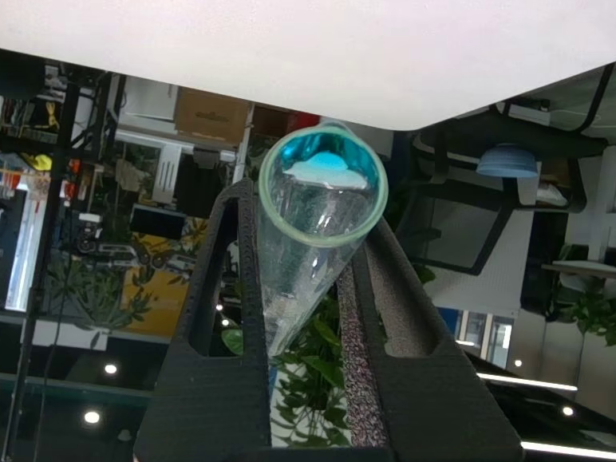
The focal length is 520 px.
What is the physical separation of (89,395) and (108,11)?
4025 mm

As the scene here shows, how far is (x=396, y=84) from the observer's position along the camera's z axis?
37.6 cm

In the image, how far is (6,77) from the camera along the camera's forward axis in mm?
1557

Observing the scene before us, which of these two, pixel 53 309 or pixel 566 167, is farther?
pixel 53 309

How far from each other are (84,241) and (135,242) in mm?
313

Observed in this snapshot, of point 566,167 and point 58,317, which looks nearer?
point 566,167

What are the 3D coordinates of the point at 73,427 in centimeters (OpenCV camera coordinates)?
(-174.3, 146.1, 368.2)

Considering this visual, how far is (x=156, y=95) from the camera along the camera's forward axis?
8.642ft

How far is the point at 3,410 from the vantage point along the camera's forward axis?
372.5 cm

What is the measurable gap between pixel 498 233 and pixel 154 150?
1.869m

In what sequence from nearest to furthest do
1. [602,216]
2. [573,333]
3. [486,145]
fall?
[486,145]
[602,216]
[573,333]

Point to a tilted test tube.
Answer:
[316, 227]

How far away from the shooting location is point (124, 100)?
2.538 m

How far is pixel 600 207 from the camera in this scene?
3.337 m

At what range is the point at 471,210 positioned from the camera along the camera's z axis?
2299 mm

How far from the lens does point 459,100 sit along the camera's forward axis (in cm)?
38.9

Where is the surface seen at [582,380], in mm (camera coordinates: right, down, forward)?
(1943, 1061, 3920)

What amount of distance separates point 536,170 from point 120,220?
205.2cm
